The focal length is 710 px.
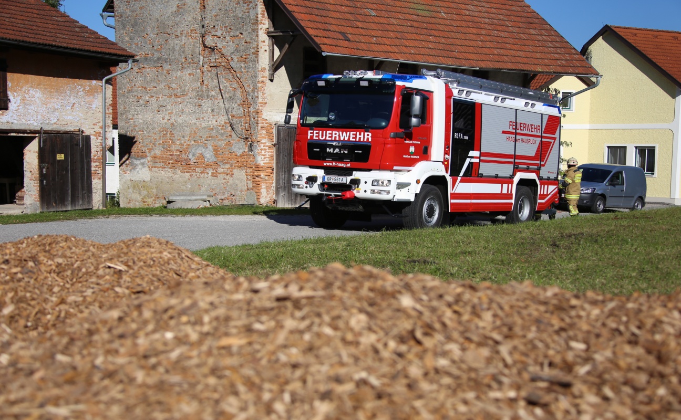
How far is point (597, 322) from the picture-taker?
4.48 metres

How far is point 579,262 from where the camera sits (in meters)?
9.01

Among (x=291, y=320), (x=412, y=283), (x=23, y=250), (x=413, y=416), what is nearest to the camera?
(x=413, y=416)

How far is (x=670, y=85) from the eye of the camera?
106 feet

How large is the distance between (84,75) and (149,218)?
5.72 metres

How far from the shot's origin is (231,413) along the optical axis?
11.2 ft

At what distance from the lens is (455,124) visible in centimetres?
1388

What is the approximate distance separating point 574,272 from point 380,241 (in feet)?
10.8

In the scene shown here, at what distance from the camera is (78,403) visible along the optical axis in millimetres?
3486

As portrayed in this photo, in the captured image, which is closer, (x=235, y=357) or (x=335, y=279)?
(x=235, y=357)

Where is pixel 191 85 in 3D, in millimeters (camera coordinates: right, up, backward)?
(-4569, 3815, -21578)

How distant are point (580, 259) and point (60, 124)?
14733 millimetres

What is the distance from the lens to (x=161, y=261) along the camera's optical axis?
6570 mm

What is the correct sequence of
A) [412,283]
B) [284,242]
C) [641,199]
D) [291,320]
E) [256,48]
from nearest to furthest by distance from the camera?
[291,320], [412,283], [284,242], [256,48], [641,199]

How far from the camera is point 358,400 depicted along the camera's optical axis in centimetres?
353

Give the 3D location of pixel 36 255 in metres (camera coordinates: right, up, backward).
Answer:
(-2.78, -0.42, -6.45)

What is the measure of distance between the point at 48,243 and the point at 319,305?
3764 millimetres

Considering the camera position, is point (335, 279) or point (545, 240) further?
point (545, 240)

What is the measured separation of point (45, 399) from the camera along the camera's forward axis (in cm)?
354

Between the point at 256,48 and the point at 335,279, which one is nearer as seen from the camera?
the point at 335,279

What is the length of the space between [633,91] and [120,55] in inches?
968

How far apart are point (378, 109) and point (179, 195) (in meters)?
9.61

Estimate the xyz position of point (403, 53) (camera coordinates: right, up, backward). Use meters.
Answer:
(1.84, 4.59, -20.67)
